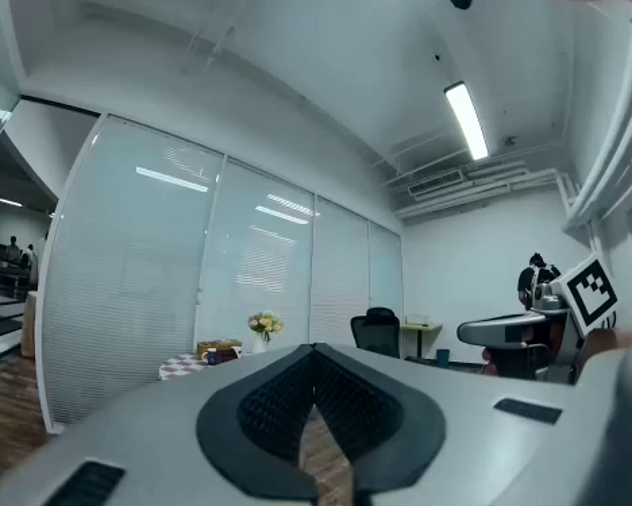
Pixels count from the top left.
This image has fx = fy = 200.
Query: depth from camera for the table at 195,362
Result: around 1073mm
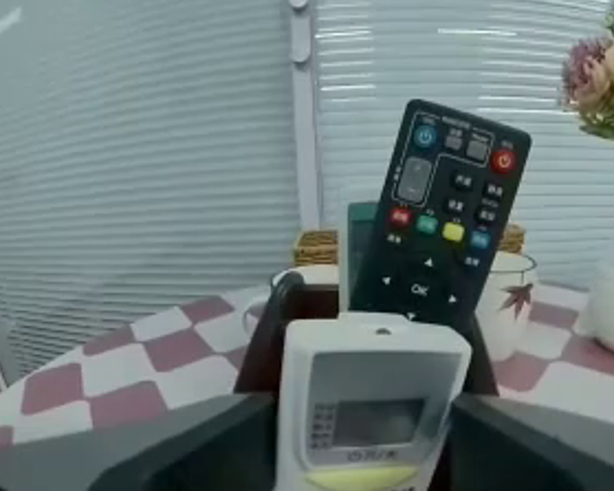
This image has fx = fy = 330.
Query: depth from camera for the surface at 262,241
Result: around 614mm
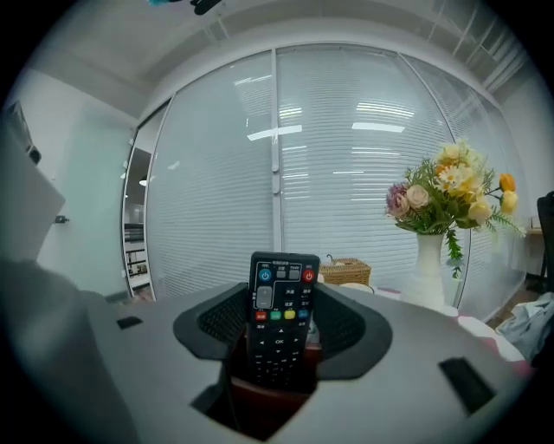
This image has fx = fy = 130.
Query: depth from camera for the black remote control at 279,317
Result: around 85mm
